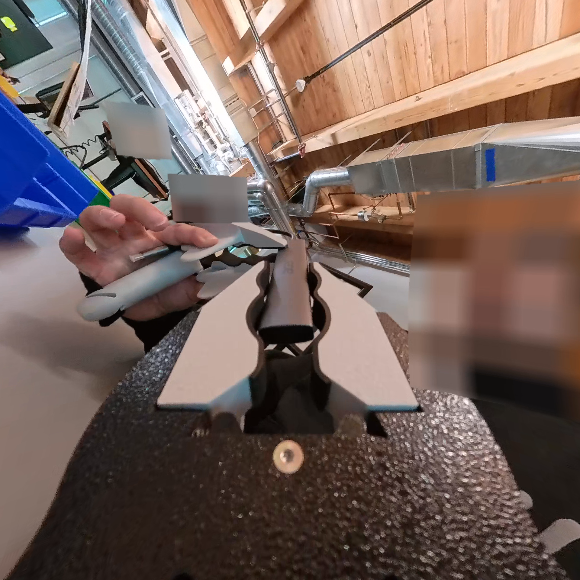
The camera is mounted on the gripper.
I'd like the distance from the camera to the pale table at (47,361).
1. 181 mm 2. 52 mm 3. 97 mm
1

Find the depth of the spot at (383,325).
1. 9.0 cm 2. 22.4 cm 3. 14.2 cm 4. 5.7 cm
1

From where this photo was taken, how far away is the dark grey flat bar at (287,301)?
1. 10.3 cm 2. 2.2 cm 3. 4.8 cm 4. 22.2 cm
1

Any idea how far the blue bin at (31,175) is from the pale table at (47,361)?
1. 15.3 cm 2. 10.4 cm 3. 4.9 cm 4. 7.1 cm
1

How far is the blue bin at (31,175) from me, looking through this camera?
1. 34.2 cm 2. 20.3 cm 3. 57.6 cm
2

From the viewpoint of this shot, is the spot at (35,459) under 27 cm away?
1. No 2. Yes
2

